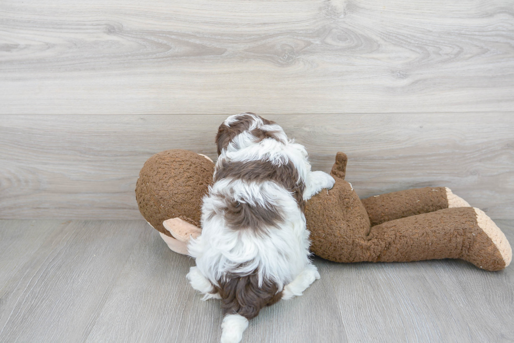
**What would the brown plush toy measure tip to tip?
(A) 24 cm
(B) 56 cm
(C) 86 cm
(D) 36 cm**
B

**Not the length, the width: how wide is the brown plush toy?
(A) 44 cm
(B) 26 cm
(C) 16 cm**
C

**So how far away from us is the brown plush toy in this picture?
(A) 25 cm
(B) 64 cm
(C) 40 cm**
B

